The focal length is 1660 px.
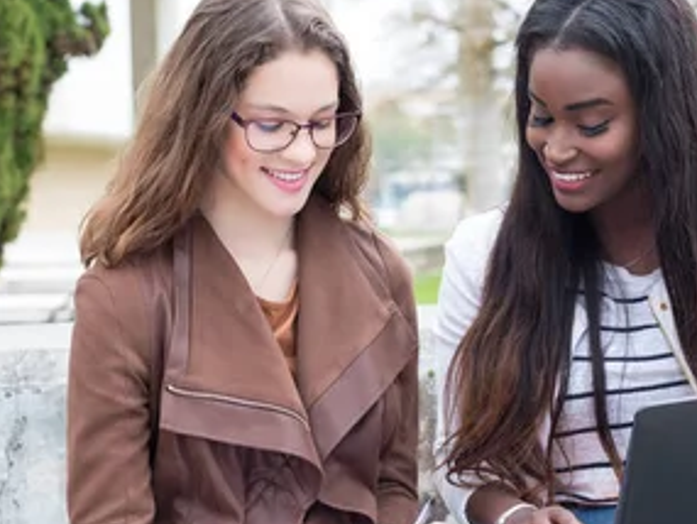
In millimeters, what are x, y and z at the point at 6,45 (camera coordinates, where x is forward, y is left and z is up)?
(6056, 1237, 783)

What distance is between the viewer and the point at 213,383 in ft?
7.17

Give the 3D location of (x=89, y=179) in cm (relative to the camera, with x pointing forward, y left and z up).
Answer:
(2729, 423, 134)

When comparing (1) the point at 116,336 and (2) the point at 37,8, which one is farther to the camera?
(2) the point at 37,8

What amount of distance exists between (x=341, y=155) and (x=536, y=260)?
1.10 ft

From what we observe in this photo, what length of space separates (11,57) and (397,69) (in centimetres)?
1903

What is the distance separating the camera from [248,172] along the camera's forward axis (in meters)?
2.30

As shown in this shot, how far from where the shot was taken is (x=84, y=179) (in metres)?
27.1

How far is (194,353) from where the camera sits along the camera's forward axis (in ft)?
7.23

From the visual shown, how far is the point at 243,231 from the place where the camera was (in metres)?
2.38

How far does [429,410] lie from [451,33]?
18.9m

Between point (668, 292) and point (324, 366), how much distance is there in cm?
55

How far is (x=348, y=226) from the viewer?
8.10ft

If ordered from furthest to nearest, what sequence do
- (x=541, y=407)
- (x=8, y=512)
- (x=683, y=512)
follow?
(x=8, y=512), (x=541, y=407), (x=683, y=512)

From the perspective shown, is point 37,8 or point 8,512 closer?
point 8,512

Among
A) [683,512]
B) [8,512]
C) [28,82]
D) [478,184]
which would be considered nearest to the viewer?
[683,512]

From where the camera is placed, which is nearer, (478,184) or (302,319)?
(302,319)

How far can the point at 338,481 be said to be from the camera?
7.54ft

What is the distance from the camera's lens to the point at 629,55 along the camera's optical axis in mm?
2398

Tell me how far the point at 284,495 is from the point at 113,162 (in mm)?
568

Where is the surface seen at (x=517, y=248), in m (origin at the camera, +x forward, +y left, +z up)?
(2.52, -0.26, 0.02)

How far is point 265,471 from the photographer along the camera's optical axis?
2241mm

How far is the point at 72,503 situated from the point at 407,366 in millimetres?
534
